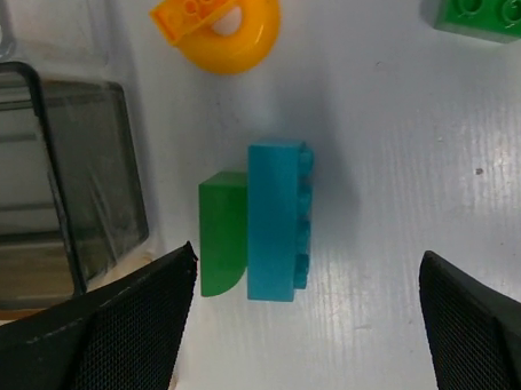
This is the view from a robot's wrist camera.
Question: Of the two objects the teal brick at (276, 221) and the orange half-round, which is at the smaller distance from the gripper's fingertips?
Answer: teal brick

Question: Reply with right or left: which side of the teal brick at (276, 221) is the smoky grey box at (55, 164) on in the image?
Answer: left

Question: To reach the smoky grey box at (55, 164) in this image, which way should the orange half-round go vertically?
Answer: down

